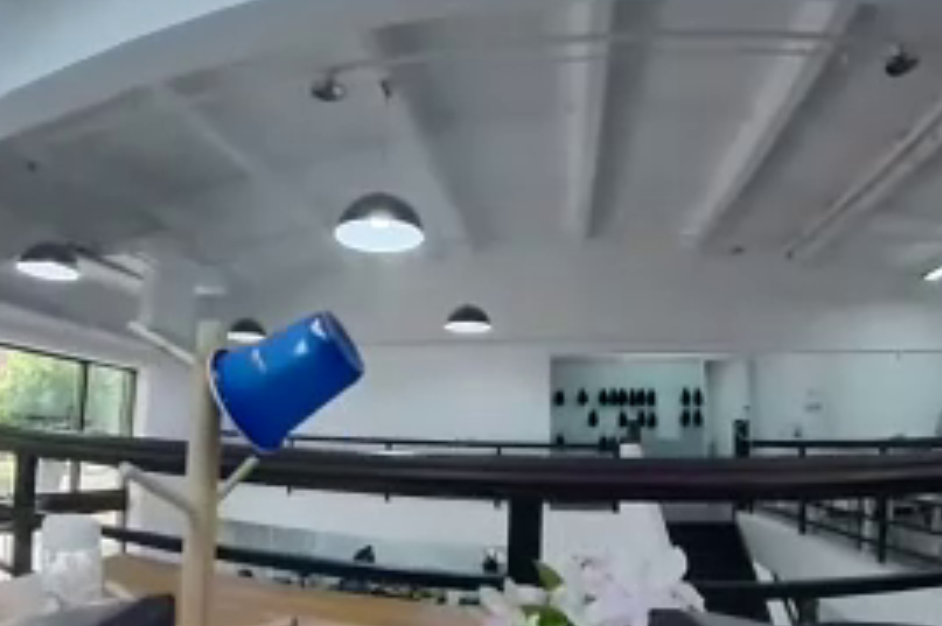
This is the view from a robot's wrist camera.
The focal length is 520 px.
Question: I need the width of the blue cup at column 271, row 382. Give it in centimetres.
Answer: 5.3

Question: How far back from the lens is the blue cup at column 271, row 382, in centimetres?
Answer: 29.4

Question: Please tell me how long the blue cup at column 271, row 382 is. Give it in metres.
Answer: 0.081

